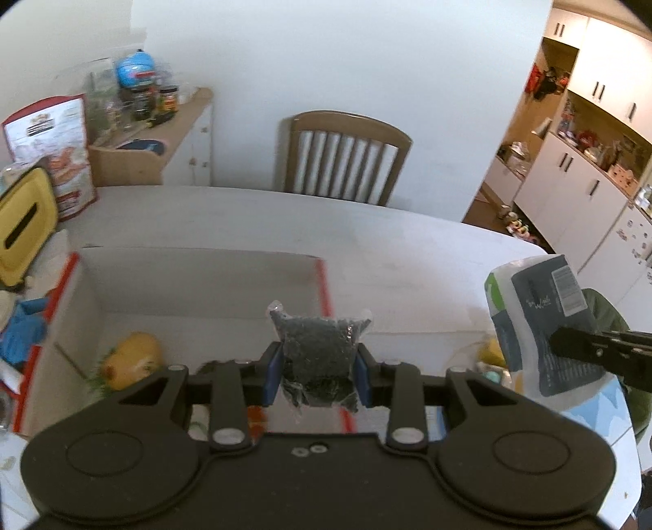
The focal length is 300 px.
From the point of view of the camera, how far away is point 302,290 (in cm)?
35.4

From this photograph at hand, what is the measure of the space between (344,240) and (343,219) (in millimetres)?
79

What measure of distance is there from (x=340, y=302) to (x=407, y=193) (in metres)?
0.89

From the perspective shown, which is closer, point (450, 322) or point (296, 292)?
point (296, 292)

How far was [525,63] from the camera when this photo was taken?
716 millimetres

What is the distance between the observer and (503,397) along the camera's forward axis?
7.4 centimetres

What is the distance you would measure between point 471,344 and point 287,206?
0.42 meters

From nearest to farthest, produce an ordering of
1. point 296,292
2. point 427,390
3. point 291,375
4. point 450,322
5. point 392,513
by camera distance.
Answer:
point 392,513
point 427,390
point 291,375
point 296,292
point 450,322

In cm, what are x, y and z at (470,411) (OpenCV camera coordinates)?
(3.7, 3.5, 6.6)

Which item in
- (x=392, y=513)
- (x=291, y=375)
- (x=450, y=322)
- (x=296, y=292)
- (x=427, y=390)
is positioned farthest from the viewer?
(x=450, y=322)

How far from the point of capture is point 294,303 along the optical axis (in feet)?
1.18

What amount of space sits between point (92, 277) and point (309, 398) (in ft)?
1.02

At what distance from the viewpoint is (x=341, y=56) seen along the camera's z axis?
2.625 ft

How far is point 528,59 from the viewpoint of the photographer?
27.59 inches

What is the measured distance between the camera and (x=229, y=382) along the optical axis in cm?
8.6

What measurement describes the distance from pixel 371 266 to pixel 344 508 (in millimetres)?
491

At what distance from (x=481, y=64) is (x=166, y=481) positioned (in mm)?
1286

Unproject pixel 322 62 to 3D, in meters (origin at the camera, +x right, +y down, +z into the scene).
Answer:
(-0.014, -0.689, 0.794)

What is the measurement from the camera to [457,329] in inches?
19.62

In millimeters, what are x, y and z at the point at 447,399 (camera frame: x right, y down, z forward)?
(39, 39, 86)

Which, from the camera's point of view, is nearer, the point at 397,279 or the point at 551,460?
the point at 551,460

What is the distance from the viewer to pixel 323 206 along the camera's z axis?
0.61 m

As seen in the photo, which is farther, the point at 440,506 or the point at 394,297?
the point at 394,297
